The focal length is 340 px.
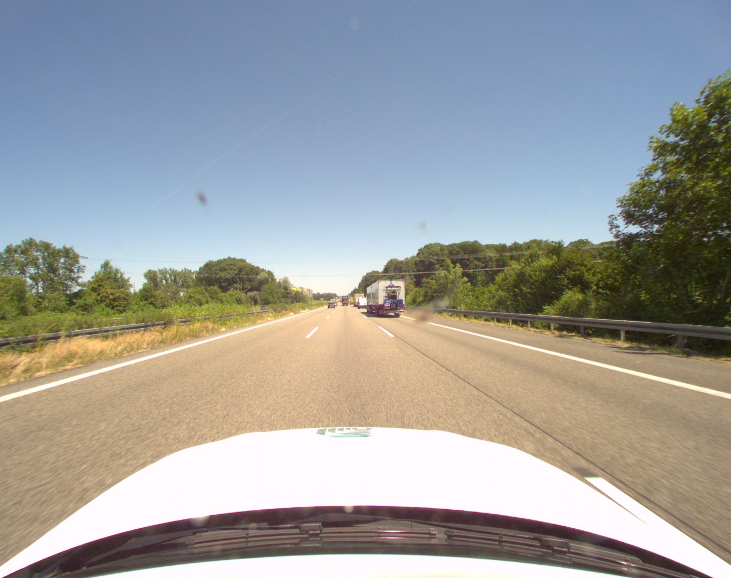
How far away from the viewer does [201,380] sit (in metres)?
6.58

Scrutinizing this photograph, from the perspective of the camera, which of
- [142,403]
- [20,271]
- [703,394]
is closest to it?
[142,403]

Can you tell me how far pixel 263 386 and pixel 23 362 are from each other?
6065mm

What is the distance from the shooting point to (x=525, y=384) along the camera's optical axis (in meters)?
6.25

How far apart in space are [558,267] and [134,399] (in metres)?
21.7

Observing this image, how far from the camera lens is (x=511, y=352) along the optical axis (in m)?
10.2

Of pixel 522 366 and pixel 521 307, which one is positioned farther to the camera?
pixel 521 307

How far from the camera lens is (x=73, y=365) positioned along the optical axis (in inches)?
322

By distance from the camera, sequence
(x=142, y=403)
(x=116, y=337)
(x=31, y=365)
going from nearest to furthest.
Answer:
(x=142, y=403)
(x=31, y=365)
(x=116, y=337)

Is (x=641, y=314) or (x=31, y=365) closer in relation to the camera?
(x=31, y=365)

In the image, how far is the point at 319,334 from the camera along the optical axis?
1595 cm

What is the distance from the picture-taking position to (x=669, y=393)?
5739 mm

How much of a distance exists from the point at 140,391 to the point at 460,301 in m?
35.2

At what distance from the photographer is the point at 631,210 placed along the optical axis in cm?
1585

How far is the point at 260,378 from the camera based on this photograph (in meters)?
6.64

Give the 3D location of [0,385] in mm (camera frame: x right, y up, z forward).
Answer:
(-7104, -1849, 6048)

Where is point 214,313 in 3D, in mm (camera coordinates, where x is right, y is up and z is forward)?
(-9373, -1510, 20409)

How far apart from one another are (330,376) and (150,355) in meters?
6.29

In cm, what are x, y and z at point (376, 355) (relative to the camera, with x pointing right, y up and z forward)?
(26, -187, 959)

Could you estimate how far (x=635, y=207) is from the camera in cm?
1569

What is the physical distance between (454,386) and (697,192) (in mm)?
13414

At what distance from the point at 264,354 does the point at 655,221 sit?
54.8 feet

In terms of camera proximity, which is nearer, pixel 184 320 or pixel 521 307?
pixel 184 320
